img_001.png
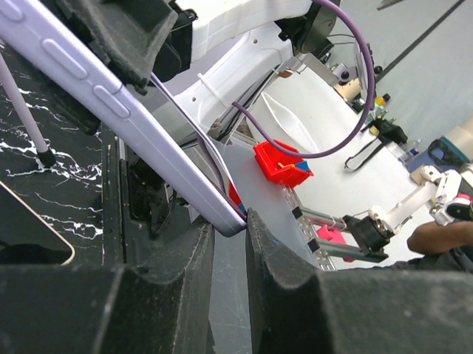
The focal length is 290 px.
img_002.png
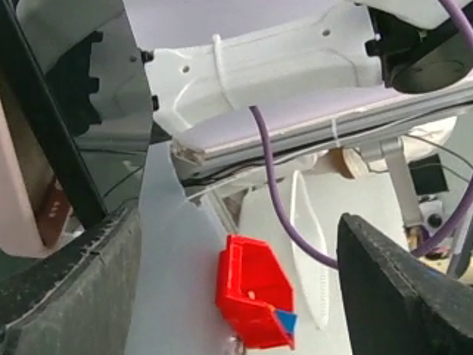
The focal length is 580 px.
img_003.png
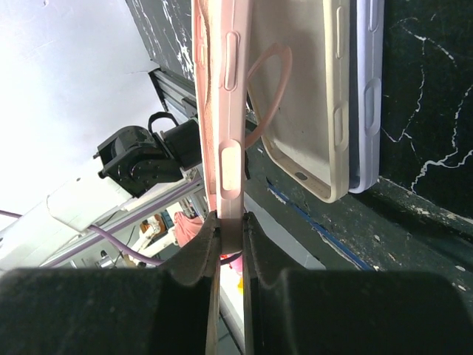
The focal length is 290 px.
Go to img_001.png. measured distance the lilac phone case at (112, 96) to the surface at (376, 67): 2978 mm.
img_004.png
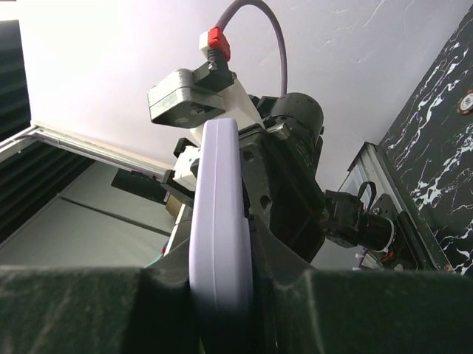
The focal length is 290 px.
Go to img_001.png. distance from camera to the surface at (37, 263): 314 mm.
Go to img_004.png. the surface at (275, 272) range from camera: 75 mm.
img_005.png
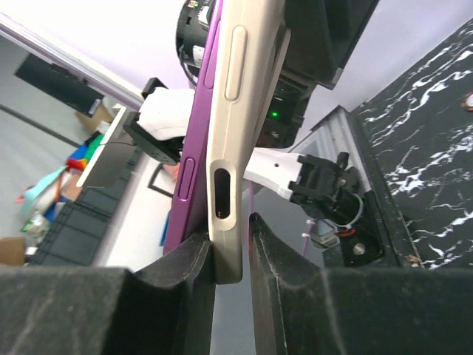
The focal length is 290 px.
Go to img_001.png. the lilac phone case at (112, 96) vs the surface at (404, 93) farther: The surface at (404, 93).
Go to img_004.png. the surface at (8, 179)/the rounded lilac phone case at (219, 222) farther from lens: The surface at (8, 179).
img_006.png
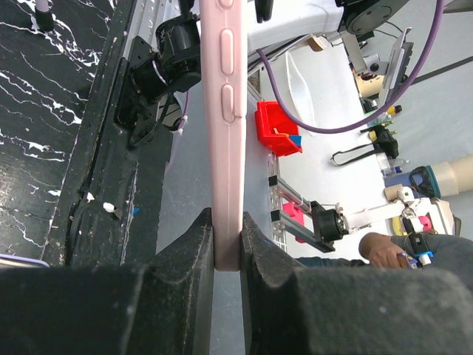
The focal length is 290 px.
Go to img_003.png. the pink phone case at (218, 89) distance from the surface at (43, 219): 355 mm.
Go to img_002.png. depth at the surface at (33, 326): 76 mm.
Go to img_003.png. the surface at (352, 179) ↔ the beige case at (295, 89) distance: 58 mm.
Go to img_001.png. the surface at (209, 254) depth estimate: 98 mm.
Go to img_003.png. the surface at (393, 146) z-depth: 135 mm.
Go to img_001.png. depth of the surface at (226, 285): 486 mm.
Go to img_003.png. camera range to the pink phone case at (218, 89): 100 mm.
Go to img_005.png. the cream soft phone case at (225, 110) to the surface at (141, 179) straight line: 2812 mm.
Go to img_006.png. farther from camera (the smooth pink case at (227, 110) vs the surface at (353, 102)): The surface at (353, 102).
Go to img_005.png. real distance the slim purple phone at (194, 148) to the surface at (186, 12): 176 mm.
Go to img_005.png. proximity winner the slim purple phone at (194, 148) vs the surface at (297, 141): The slim purple phone at (194, 148).
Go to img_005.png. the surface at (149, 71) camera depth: 676 mm.
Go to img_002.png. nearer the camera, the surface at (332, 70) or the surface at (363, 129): The surface at (332, 70).
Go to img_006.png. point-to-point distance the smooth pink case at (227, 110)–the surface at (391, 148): 2461 mm.
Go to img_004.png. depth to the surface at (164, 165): 883 mm.
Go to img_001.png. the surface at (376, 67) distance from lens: 2556 mm.
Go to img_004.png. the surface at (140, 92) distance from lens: 782 mm.
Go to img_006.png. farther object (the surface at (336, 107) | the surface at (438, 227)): The surface at (336, 107).
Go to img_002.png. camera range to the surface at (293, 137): 844 mm.
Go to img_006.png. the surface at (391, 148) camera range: 2205 mm.
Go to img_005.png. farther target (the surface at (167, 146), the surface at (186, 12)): The surface at (167, 146).
